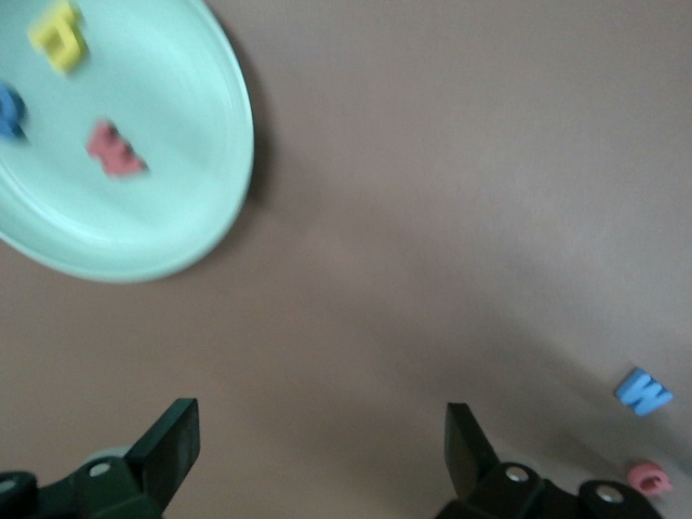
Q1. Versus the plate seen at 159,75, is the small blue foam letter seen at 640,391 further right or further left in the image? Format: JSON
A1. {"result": "right"}

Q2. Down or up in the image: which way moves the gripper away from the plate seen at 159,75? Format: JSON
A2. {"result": "down"}

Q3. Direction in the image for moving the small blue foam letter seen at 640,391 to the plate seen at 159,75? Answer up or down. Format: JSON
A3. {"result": "up"}

